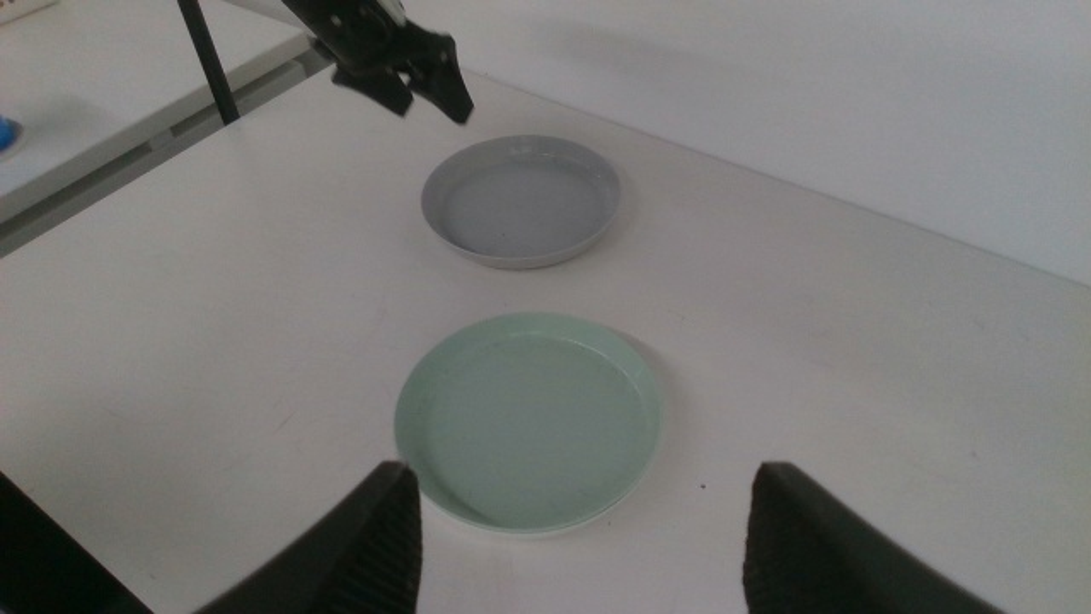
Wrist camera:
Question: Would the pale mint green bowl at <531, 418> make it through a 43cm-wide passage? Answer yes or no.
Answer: yes

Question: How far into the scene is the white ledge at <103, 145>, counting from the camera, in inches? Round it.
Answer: Maybe 33in.

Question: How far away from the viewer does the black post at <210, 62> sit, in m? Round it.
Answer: Maybe 0.84m.

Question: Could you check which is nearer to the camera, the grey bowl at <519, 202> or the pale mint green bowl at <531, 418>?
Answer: It's the pale mint green bowl.

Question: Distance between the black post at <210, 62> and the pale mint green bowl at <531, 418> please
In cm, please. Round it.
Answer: The distance is about 57cm.

